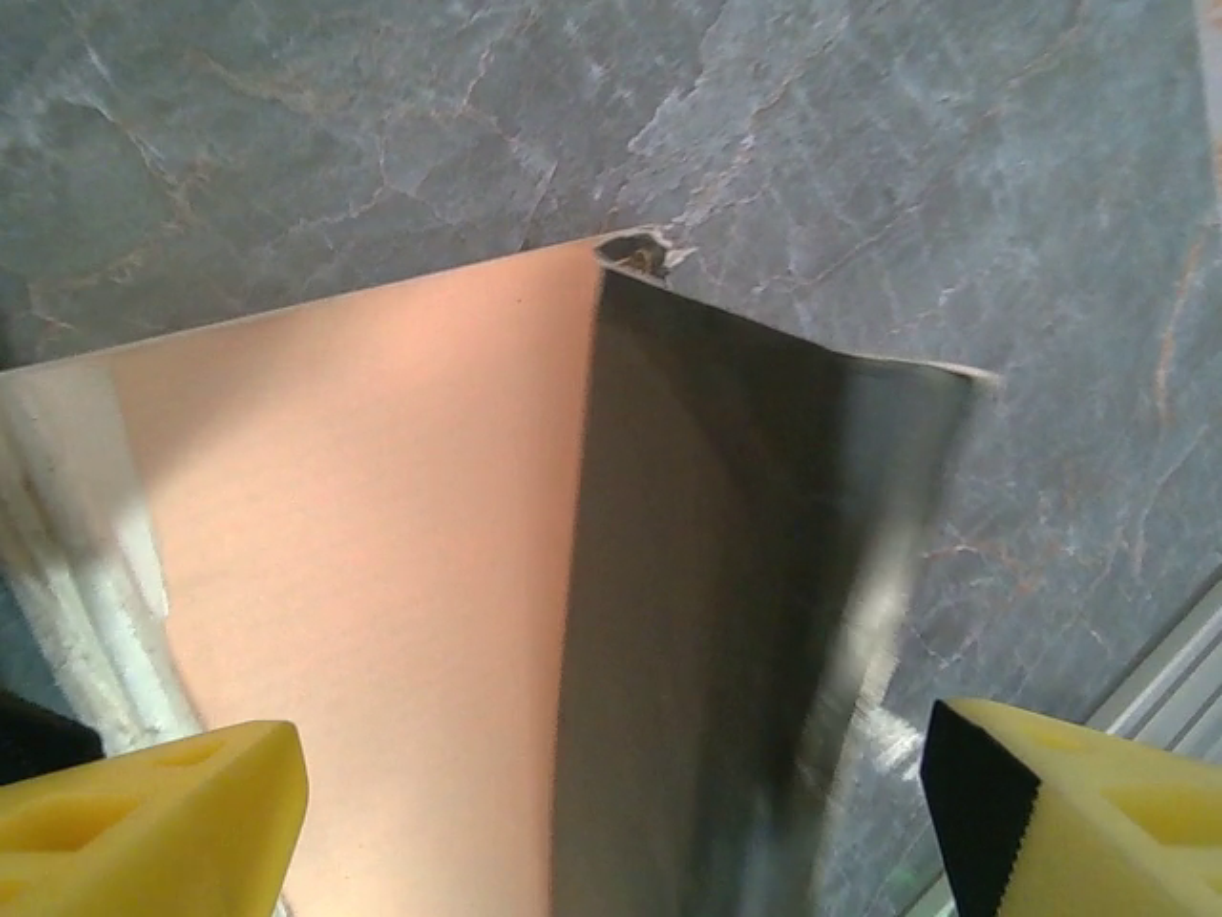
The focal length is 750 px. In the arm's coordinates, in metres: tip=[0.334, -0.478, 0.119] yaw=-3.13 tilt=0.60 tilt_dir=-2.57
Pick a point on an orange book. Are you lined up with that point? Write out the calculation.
Orange book: at (344, 574)
Where the gripper would land, going straight down: (416, 562)
Offset right in the picture ≈ -0.016 m
Offset up in the picture ≈ -0.001 m
Picture right, in the arm's axes = (cos(yaw), sin(yaw)) = (cos(-3.13), sin(-3.13)) = (-1.000, -0.012)
Picture up, in the arm's axes = (-sin(yaw), cos(yaw)) = (0.012, -1.000)
Move = offset right · picture right + offset up · picture up = -0.016 · (-1.000, -0.012) + (-0.001) · (0.012, -1.000) = (0.016, 0.001) m
Target = tip + move = (0.334, -0.478) + (0.016, 0.001) = (0.350, -0.477) m
Distance to move = √(0.016² + 0.001²) = 0.016 m
Lined up (within 0.02 m)? 0.016 < 0.02, so yes
